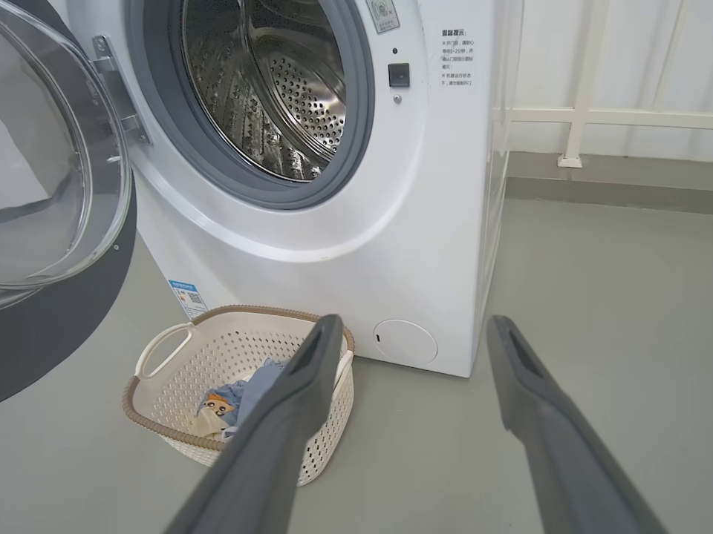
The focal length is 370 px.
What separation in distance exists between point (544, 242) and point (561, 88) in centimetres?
47.7

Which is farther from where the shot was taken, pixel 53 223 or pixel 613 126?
pixel 613 126

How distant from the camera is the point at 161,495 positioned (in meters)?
0.522

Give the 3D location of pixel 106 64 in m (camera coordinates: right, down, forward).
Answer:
(-0.310, -0.253, 0.483)

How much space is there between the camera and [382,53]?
357mm

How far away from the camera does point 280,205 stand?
528 millimetres

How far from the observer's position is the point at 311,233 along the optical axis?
53.5 centimetres

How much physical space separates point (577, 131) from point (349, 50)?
90.8 cm

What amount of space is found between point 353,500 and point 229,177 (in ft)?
1.514

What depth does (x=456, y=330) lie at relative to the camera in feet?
1.673

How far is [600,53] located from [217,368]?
1.192m

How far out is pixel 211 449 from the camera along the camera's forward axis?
423 mm

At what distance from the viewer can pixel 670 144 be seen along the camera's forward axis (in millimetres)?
1016

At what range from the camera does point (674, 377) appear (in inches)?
20.52

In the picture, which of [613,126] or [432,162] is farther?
[613,126]

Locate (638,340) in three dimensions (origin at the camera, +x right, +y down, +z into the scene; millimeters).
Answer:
(494, 129, 592)

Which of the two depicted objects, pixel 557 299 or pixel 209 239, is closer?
pixel 209 239
